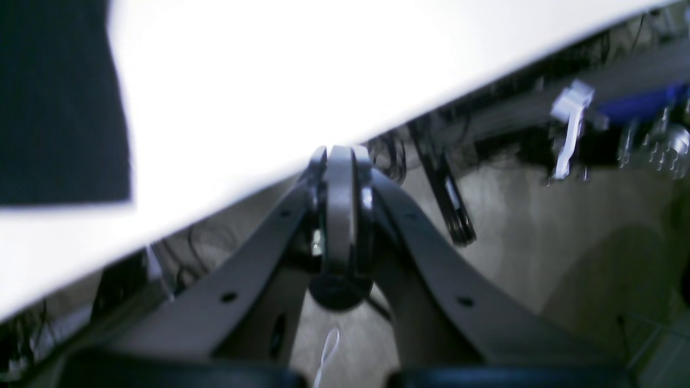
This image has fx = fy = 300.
### Which of the spot at pixel 523,235 and the spot at pixel 32,19 is the camera farther from? Reply in plain English.
The spot at pixel 523,235, by depth.

### What distance is the spot at pixel 197,265 from the camera at? Measure in m. A rough figure will do. Reply in plain English.
Roughly 0.79m from the viewpoint.

### Of the two, the spot at pixel 14,297 and the spot at pixel 401,218, which one is farther back? Reply in plain English.
The more distant is the spot at pixel 14,297.

### Which of the spot at pixel 417,241 and the spot at pixel 436,22 is the camera farther from? Reply in plain English.
The spot at pixel 436,22 is the more distant one.

### How far is the spot at pixel 197,265 to the spot at pixel 417,241? Measure in m. A rough figure will do. Reply in plain English.
My estimate is 0.85m.

### Quick check: how far is the spot at pixel 436,22 from the spot at pixel 14,297? Measure in m. A rough figure will do. Reply in plain English.
Somewhere around 0.27m.

